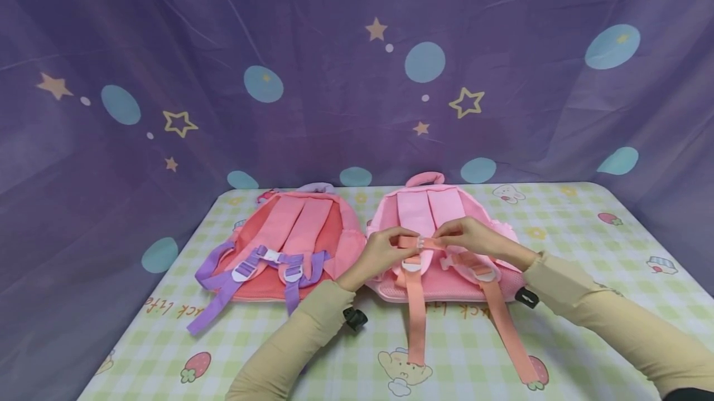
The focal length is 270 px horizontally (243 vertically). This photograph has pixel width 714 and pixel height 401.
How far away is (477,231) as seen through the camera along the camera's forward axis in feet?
1.306

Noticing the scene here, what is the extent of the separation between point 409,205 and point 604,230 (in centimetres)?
40.3

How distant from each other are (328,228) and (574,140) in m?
0.564

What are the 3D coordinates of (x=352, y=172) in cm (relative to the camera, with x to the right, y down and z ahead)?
(-3.2, -8.2, 69.2)

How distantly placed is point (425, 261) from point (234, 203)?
530mm

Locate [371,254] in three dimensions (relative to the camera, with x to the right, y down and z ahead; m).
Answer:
(0.011, 0.091, 0.404)

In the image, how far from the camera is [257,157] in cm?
65.6

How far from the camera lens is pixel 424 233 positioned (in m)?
0.488

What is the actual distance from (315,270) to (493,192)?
0.481m

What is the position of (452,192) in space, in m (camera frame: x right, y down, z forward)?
(0.200, -0.022, 0.601)

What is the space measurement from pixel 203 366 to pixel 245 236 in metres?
0.249

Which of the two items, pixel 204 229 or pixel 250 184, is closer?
pixel 204 229

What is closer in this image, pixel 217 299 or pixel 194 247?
pixel 217 299

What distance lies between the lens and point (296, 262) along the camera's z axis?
0.506 metres

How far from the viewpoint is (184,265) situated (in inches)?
22.20

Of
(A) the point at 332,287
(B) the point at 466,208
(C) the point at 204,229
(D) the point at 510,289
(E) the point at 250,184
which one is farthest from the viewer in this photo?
(E) the point at 250,184

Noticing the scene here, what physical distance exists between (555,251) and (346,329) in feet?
1.415

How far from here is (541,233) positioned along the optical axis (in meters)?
0.557

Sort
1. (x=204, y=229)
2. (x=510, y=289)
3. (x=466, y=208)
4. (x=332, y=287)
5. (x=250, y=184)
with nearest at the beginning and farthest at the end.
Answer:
(x=332, y=287), (x=510, y=289), (x=466, y=208), (x=204, y=229), (x=250, y=184)

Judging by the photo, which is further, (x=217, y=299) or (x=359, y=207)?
(x=359, y=207)

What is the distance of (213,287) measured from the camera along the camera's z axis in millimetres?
470

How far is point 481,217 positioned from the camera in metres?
0.543

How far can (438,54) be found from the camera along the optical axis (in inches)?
18.39
